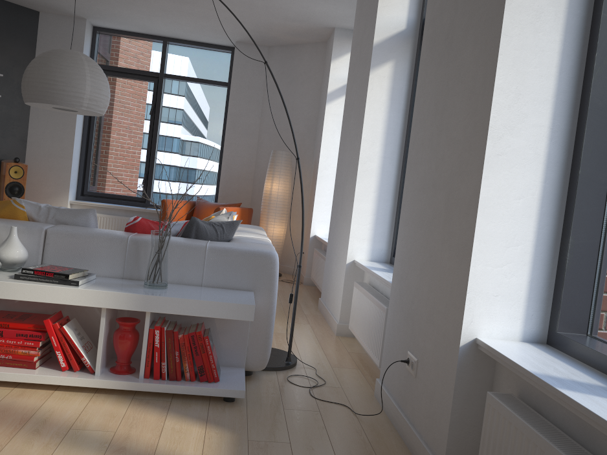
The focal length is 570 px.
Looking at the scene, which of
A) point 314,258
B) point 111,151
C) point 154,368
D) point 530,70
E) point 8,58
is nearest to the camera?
point 530,70

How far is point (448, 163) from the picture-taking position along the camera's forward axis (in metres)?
2.46

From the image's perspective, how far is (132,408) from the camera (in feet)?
8.57

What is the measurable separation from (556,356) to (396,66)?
2901 millimetres

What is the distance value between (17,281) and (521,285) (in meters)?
2.20

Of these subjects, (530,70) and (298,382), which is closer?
(530,70)

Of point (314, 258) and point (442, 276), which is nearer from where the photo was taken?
point (442, 276)

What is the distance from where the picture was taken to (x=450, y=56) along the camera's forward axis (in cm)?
259

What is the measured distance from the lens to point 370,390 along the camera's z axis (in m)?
3.25

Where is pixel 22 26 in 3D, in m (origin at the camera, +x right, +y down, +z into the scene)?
(-3.57, -2.56, 7.32)

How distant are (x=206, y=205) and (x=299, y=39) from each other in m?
2.41

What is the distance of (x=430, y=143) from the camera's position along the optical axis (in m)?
2.73

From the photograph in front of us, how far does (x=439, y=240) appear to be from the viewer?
2463 mm

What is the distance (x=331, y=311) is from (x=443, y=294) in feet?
8.24

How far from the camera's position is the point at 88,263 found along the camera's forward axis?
3.02 metres

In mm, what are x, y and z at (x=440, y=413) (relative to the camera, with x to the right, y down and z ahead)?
(536, 731, 2248)

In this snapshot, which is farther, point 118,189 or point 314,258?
point 118,189

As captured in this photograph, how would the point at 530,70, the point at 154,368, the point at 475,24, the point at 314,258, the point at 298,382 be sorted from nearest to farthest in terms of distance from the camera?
the point at 530,70 < the point at 475,24 < the point at 154,368 < the point at 298,382 < the point at 314,258

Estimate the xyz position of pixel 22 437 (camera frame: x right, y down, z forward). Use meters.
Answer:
(-1.08, 0.81, 2.23)

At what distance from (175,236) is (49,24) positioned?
214 inches

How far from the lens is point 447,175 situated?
246cm

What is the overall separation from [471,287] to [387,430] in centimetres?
96

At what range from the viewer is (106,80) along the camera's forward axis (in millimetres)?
4209
